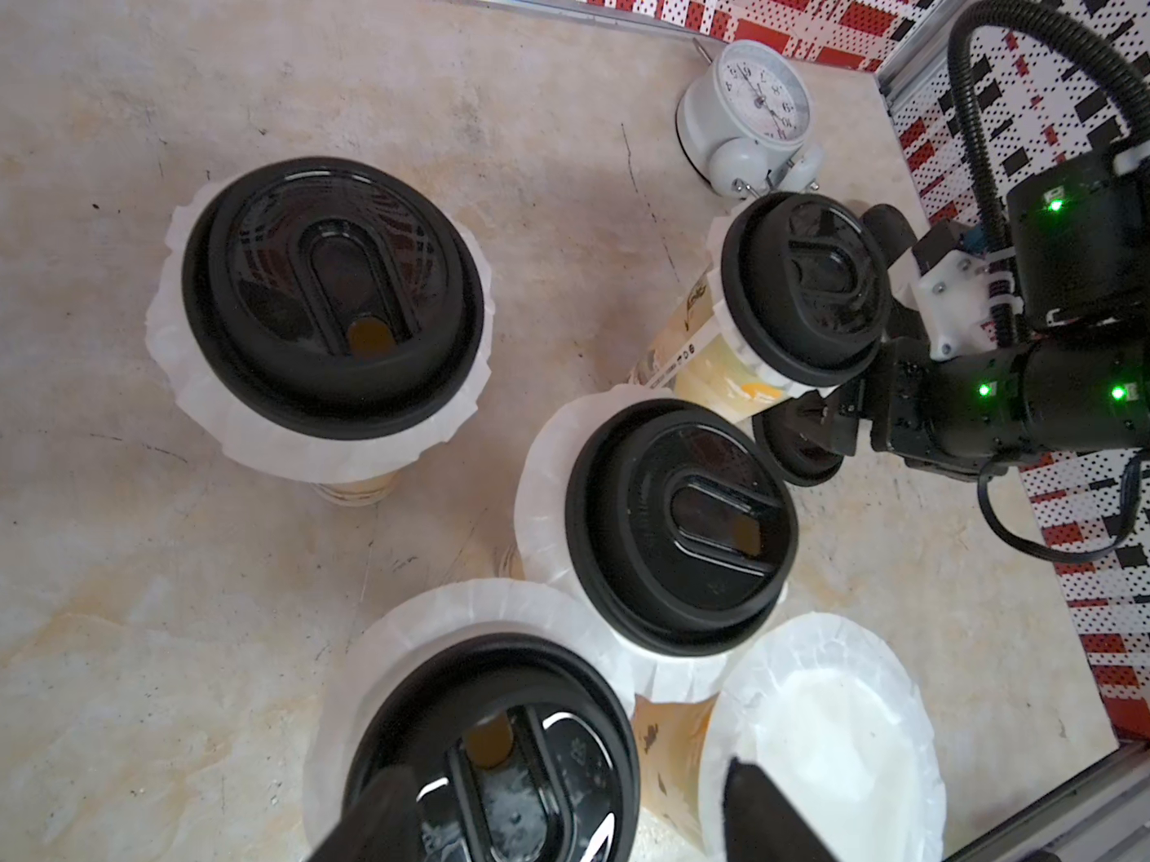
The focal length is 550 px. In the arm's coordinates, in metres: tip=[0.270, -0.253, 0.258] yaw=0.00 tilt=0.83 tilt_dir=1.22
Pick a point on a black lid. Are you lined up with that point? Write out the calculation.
Black lid: pixel (333, 293)
Going straight down, the gripper lands at: (485, 746)
Offset right in the image: about -0.053 m
Offset up in the image: about 0.120 m
Image right, in the arm's axes = (cos(yaw), sin(yaw)) = (cos(0.00), sin(0.00)) = (1.000, 0.000)
Image up, in the arm's axes = (-sin(yaw), cos(yaw)) = (0.000, 1.000)
Move = offset right * image right + offset up * image up = -0.053 * (1.000, 0.000) + 0.120 * (0.000, 1.000) = (-0.053, 0.120) m
Goal = tip + move = (0.270, -0.253) + (-0.053, 0.120) = (0.217, -0.133) m
Distance to move = sqrt((-0.053)^2 + 0.120^2) = 0.131 m
Lined up (within 0.02 m)? 0.131 >= 0.02, so no
